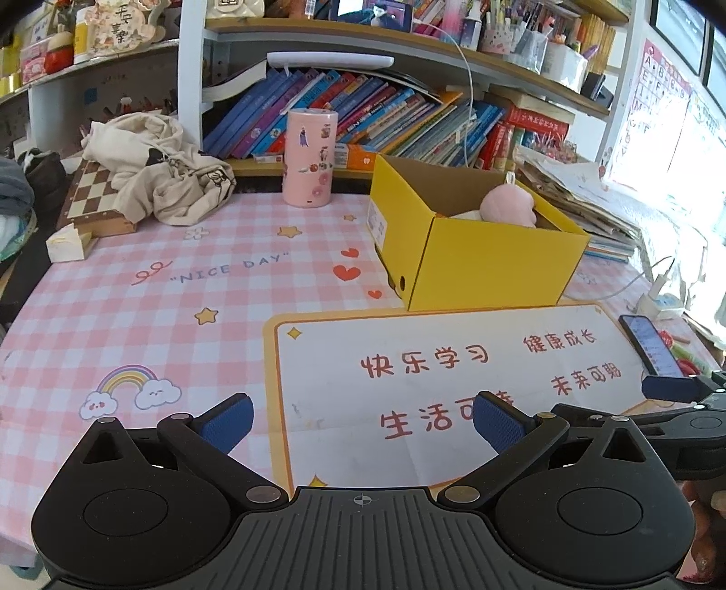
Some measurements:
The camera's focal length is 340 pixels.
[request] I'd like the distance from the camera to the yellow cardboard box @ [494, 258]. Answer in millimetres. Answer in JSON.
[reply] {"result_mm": 347}
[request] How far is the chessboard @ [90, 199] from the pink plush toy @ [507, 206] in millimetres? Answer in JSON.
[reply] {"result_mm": 633}
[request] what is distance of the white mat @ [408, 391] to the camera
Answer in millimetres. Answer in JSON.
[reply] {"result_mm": 296}
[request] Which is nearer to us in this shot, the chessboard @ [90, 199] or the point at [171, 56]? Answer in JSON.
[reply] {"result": "chessboard @ [90, 199]"}
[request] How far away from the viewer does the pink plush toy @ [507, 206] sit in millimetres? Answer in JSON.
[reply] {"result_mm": 420}
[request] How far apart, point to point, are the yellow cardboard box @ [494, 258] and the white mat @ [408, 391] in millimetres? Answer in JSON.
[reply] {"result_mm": 172}
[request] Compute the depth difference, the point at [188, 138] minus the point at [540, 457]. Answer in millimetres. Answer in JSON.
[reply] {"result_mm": 402}
